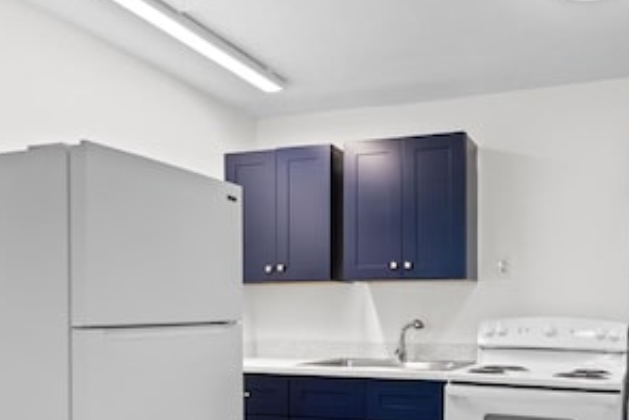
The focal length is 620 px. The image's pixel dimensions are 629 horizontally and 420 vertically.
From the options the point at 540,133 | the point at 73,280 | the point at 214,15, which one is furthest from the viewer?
the point at 540,133

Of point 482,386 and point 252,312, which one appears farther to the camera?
point 252,312

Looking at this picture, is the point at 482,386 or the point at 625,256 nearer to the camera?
the point at 482,386

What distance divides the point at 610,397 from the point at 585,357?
676mm

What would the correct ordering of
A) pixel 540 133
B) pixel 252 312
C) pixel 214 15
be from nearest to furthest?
pixel 214 15 → pixel 540 133 → pixel 252 312

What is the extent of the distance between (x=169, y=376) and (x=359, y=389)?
113cm

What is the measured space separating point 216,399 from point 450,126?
7.16 ft

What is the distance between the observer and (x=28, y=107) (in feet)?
9.44

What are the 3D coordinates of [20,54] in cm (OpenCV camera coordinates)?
(-116, -60, 287)

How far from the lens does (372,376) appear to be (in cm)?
296

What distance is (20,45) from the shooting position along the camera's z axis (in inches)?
113

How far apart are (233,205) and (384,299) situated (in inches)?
59.4

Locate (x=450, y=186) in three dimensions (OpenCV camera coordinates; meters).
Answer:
(0.74, -0.12, 3.29)

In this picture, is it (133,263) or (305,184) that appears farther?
(305,184)

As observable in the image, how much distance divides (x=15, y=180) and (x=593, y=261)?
269cm

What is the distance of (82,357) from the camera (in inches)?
74.9

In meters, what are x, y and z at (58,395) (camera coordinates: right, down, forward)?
(-0.73, 0.55, 1.89)

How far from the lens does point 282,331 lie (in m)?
4.05

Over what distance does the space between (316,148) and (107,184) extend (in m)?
1.76

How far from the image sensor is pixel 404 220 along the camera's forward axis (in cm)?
342

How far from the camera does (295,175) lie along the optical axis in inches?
147

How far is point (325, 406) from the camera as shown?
3.07 meters

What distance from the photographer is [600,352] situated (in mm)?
2958
